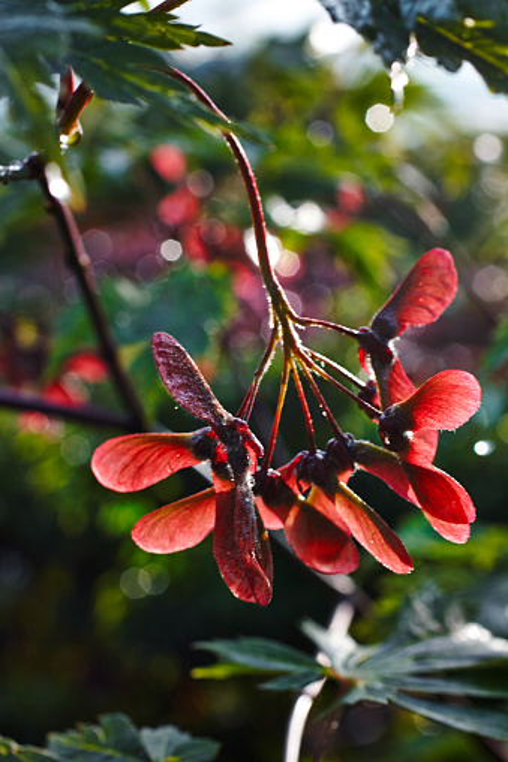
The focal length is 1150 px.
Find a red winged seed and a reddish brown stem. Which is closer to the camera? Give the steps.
Red winged seed: at (242, 545), depth ≈ 12.8 cm
Reddish brown stem: at (90, 295), depth ≈ 19.2 cm
Comparison: 12.8 < 19.2
Closer to the camera: red winged seed
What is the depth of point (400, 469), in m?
0.136
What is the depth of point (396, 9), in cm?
14.6
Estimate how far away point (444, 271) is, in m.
0.141
